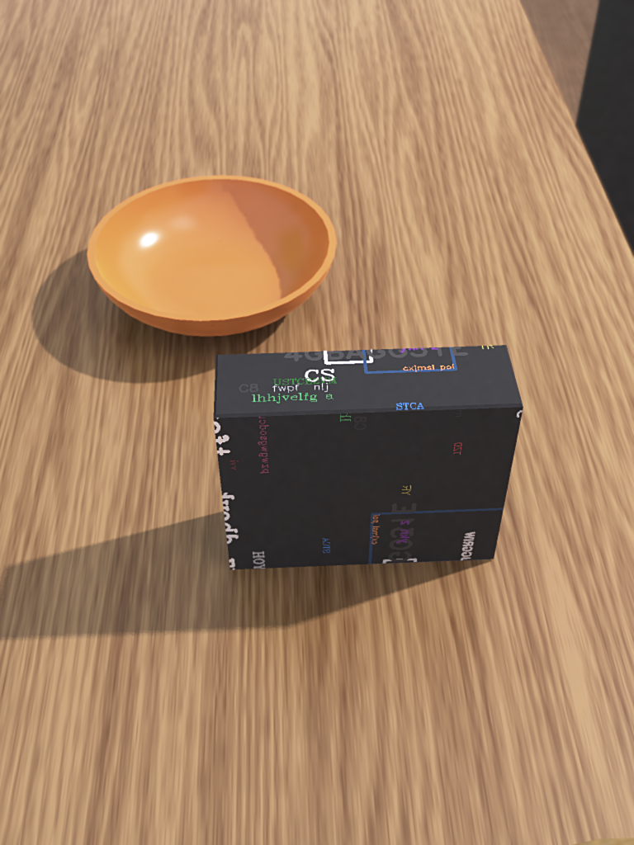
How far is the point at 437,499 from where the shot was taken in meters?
0.322

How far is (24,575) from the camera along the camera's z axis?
0.343m

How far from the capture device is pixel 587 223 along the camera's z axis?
488mm

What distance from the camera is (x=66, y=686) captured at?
313mm

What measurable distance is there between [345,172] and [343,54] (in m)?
0.135

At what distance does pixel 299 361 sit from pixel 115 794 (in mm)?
137

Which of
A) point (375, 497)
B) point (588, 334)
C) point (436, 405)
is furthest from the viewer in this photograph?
point (588, 334)

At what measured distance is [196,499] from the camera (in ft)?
1.201

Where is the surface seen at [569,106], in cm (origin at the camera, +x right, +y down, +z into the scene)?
(49.7, -62.4, 199.0)

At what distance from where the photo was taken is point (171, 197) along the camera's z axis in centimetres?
46.8

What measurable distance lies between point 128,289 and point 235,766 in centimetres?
22.2

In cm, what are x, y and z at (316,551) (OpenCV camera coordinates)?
(0.0, 4.3, 33.8)

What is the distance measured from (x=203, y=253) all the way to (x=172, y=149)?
103 mm

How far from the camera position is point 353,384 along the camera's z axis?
0.300 meters

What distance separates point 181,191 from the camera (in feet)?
1.536

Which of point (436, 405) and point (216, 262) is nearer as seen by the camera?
point (436, 405)

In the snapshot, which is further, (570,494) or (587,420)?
(587,420)
